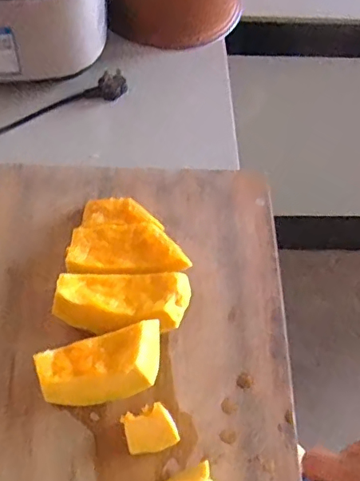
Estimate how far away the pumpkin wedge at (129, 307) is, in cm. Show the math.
Edge pixels: (52, 304), (190, 303)
Real span ≈ 13.0 cm
Span in pixels = √((190 − 52)² + (304 − 303)²) = 138 px
Focal length ≈ 520 px
Distance from the camera = focal length × real span / span in pixels = 520 × 13.0 / 138 = 49.0 cm
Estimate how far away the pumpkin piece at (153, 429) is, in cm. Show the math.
Edge pixels: (125, 439), (174, 421)
Real span ≈ 4.6 cm
Span in pixels = √((174 − 125)² + (439 − 421)²) = 52 px
Distance from the camera = focal length × real span / span in pixels = 520 × 4.6 / 52 = 46.0 cm
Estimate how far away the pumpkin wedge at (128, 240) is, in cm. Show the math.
Edge pixels: (65, 263), (191, 263)
Real span ≈ 12.9 cm
Span in pixels = 191 − 65 = 126 px
Distance from the camera = focal length × real span / span in pixels = 520 × 12.9 / 126 = 53.2 cm
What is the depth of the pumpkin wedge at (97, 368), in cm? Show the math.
Edge pixels: (39, 387), (160, 349)
Real span ≈ 11.3 cm
Span in pixels = √((160 − 39)² + (387 − 349)²) = 127 px
Distance from the camera = focal length × real span / span in pixels = 520 × 11.3 / 127 = 46.3 cm
